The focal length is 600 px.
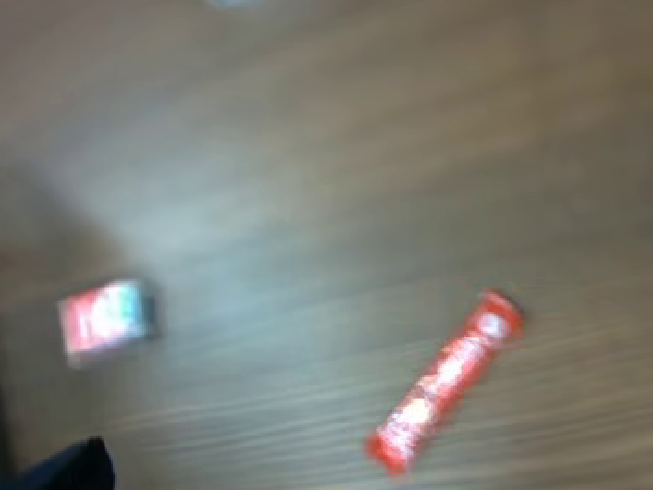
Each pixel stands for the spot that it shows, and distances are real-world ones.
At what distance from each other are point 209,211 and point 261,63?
0.466ft

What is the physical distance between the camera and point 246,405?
1.710ft

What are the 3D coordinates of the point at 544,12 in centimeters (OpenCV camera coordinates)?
(16.8, -18.0, 44.6)

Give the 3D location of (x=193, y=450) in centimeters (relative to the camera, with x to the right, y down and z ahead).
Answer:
(-11.5, 18.0, 54.0)

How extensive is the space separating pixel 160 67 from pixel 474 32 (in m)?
0.311

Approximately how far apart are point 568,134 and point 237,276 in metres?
0.300

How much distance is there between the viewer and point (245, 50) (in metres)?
0.566

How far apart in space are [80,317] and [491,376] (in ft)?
1.224

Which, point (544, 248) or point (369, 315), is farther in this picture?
point (369, 315)

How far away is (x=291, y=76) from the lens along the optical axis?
1.773 ft

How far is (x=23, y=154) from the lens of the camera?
2.225 feet

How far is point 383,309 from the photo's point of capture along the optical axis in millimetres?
475

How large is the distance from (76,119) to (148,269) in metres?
0.187

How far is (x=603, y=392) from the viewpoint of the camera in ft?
1.297

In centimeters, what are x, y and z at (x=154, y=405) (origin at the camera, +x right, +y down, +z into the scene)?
(-15.4, 14.6, 56.4)

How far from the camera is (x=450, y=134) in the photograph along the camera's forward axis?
1.535 ft

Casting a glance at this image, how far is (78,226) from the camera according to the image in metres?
0.631

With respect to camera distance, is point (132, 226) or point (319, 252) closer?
point (319, 252)

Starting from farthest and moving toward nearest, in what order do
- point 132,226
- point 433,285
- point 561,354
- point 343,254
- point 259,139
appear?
point 132,226
point 259,139
point 343,254
point 433,285
point 561,354

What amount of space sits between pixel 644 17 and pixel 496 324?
0.249 m

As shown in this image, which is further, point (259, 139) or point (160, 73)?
point (160, 73)

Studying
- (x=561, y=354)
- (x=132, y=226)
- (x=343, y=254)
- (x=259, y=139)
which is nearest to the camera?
(x=561, y=354)

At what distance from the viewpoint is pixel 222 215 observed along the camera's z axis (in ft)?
1.821
